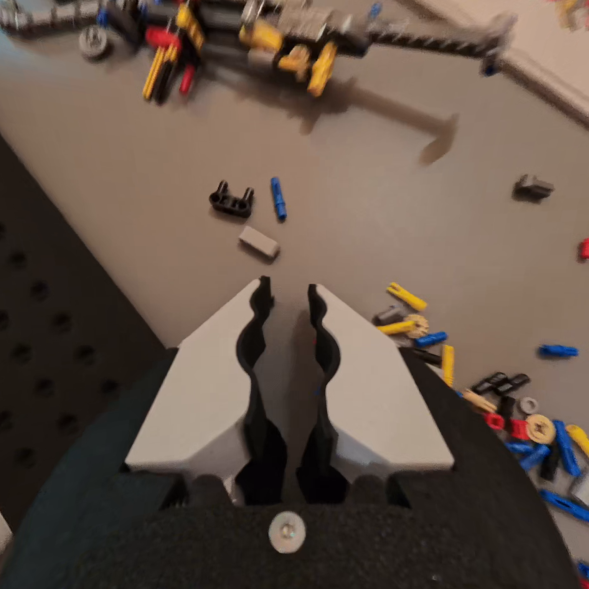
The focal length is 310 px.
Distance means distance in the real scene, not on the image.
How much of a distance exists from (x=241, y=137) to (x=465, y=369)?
0.182 meters

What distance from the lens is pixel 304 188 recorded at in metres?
0.184

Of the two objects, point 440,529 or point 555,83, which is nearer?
point 440,529

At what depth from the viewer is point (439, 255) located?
17.0 cm

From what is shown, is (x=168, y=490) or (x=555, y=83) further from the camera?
(x=555, y=83)

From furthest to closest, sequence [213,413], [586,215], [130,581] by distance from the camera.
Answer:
[586,215] → [213,413] → [130,581]

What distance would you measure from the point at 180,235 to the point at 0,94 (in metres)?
0.160

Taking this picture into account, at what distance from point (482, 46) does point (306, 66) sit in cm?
8.3

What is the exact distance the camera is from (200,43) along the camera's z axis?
0.193m

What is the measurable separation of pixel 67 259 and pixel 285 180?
0.415 ft

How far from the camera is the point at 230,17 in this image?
0.623 feet

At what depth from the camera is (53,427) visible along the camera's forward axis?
5.50 inches

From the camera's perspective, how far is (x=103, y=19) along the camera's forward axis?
19.2 centimetres

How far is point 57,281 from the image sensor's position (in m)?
0.159

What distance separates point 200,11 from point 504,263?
0.711ft

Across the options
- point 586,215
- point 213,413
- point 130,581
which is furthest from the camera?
point 586,215

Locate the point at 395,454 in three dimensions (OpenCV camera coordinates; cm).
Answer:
(2.1, 3.4, 6.2)

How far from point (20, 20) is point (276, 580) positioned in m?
0.325

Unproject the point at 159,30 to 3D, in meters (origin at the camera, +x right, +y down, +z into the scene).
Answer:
(-0.082, -0.159, 0.202)

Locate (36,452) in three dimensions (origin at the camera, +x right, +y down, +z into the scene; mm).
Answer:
(-120, 74, 137)

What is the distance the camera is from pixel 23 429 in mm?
140

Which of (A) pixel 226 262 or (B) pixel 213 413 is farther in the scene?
(A) pixel 226 262

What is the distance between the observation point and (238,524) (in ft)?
0.155
